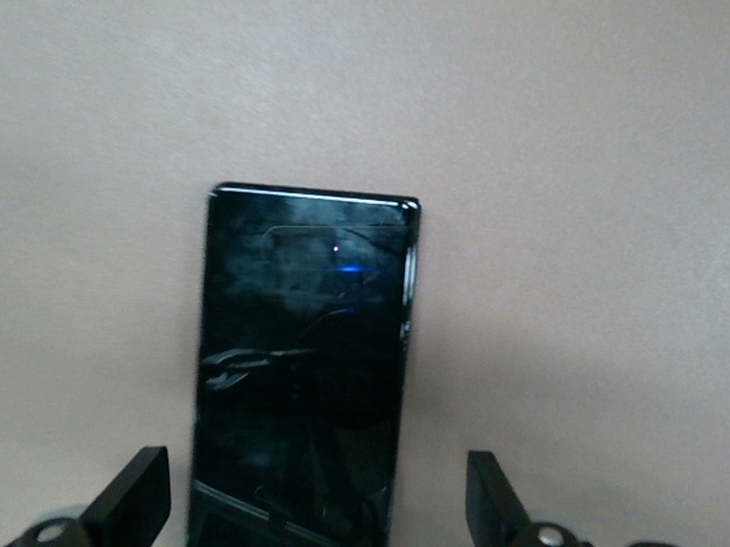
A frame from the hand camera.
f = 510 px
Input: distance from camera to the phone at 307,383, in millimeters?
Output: Close to 169 mm.
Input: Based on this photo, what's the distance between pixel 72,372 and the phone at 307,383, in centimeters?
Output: approx 8.9 cm
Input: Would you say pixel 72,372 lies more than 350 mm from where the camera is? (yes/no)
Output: No.
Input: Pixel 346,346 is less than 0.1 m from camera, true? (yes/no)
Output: No.
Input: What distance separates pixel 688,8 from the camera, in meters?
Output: It's about 0.176 m away.
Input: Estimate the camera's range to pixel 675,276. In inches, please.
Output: Close to 7.2 in.
